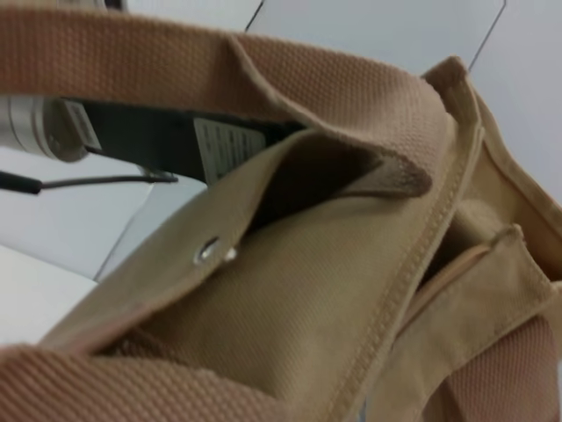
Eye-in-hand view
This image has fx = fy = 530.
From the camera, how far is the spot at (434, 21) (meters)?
The spot at (434, 21) sits about 0.686 meters away.

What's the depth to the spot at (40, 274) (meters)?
Close to 0.735 meters.

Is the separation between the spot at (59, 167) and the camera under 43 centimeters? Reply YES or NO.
NO

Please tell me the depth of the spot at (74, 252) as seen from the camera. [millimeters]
The spot at (74, 252) sits about 766 millimeters away.

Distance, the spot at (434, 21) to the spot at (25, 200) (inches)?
The distance is about 23.0 inches.

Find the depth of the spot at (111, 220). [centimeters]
78.6 centimeters.

